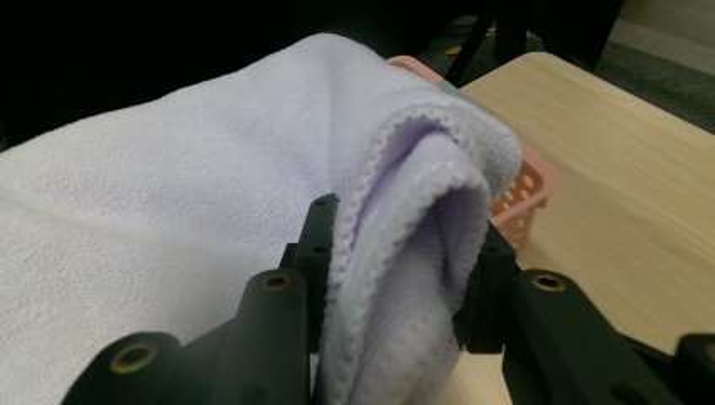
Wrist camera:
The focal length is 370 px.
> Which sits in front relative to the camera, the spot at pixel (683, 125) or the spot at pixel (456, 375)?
the spot at pixel (456, 375)
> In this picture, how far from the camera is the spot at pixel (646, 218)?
0.287 metres
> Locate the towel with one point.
(405, 228)
